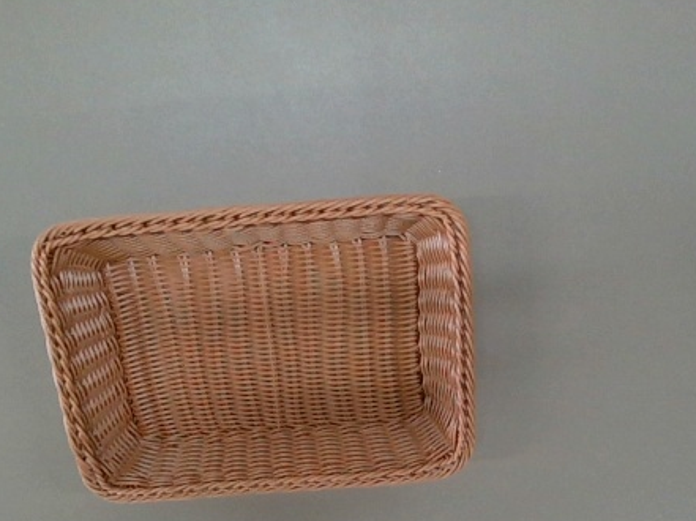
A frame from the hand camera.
The brown basket @ (276, 348) is roughly 23.7 centimetres across.
The estimated depth of the brown basket @ (276, 348) from the camera is 55.4 centimetres.
The longest measurement of the brown basket @ (276, 348) is around 33.8 centimetres.
